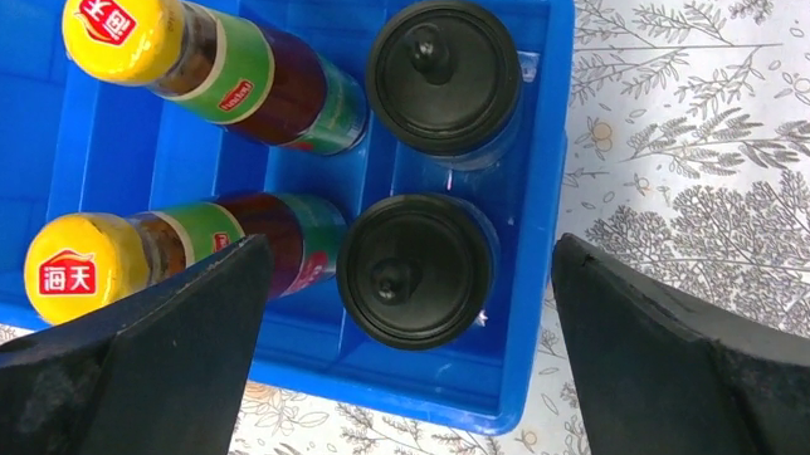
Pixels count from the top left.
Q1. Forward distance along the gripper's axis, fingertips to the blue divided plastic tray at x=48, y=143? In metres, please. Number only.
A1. 0.175

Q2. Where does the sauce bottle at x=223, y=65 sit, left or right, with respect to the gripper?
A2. left

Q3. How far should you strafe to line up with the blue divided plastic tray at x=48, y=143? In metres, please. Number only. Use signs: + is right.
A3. -0.250

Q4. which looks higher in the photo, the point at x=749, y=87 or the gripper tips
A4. the point at x=749, y=87

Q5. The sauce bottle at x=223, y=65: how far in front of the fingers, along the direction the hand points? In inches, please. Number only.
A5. 2.5

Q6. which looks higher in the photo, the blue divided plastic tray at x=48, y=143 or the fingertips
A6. the blue divided plastic tray at x=48, y=143

